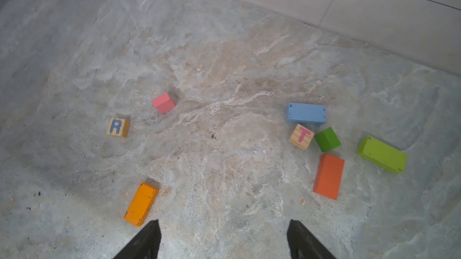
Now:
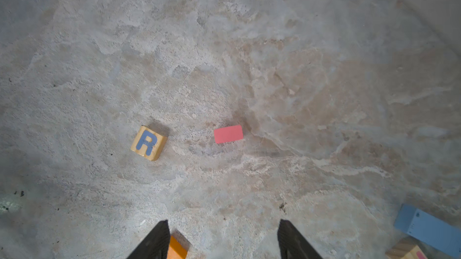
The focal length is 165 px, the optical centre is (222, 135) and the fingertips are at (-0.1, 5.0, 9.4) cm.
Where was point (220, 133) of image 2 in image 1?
[156, 101]
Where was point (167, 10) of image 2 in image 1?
[115, 54]
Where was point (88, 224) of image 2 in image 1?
[88, 197]
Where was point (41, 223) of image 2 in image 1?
[55, 209]
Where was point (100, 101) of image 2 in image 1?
[83, 116]
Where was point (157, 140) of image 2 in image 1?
[122, 123]
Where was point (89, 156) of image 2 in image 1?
[81, 152]
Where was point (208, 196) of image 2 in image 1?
[164, 147]
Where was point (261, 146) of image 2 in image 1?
[189, 105]
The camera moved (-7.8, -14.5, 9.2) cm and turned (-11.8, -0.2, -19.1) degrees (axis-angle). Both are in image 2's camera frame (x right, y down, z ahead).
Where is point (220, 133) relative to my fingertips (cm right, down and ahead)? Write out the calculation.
In image 1: (156, 101)
Lens distortion: small
Without the rotation = (156, 101) rotated by (11.8, 0.2, 19.1) degrees = (173, 42)
Disparity in y = 42 - 133 = -91 px
Pixels from centre = 42 - 135 = -93 px
Depth = (focal length * move down - pixels from centre * move ahead) / disparity = (165 * (-14.5) - (-93) * 9.2) / (-91) = (-2392.5 - (-855.6)) / (-91) = -1536.9 / (-91) = 16.9 cm
Right of the camera = (x - centre x) * depth / focal length = (220 - 222) * 16.9 / 165 = -0.2 cm
Down from the camera = (y - centre y) * depth / focal length = (133 - 135) * 16.9 / 165 = -0.2 cm
Offset = (right, down, depth) - fingertips = (-0.2, -0.2, 16.9) - (-0.1, 5.0, 9.4) = (-0.1, -5.2, 7.5) cm
If I closed now, would that point be between the fingertips? no
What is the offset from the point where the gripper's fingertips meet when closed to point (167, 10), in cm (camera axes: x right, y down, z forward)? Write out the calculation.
In image 1: (115, 54)
Lens distortion: small
Without the rotation = (115, 54) rotated by (11.8, 0.2, 19.1) degrees = (142, -31)
Disparity in y = -31 - 10 = -41 px
Pixels from centre = -31 - 135 = -166 px
Depth = (focal length * move down - pixels from centre * move ahead) / disparity = (165 * (-14.5) - (-166) * 9.2) / (-41) = (-2392.5 - (-1527.2)) / (-41) = -865.3 / (-41) = 21.1 cm
Right of the camera: about -7.0 cm
Down from the camera: about -15.0 cm
Offset = (right, down, depth) - fingertips = (-7.0, -15.0, 21.1) - (-0.1, 5.0, 9.4) = (-6.9, -20.0, 11.7) cm
If I closed now, would that point be between the fingertips? no
